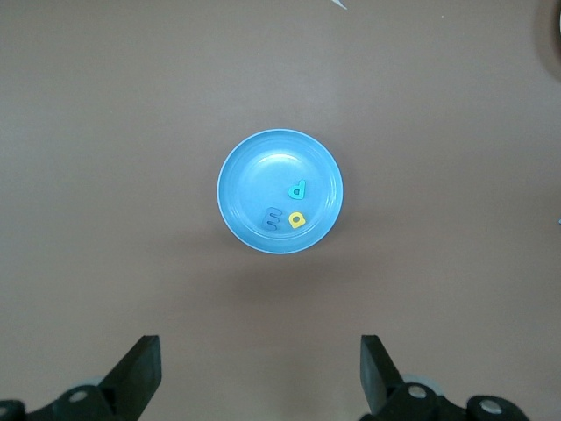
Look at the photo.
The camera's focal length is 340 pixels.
(1) What's the range from the camera to the blue plate?
a) 54.7 centimeters
b) 35.1 centimeters
c) 85.5 centimeters
d) 22.4 centimeters
Solution: a) 54.7 centimeters
(2) Looking at the blue plate, how wide is it?
a) 38.4 centimeters
b) 10.3 centimeters
c) 19.9 centimeters
Solution: c) 19.9 centimeters
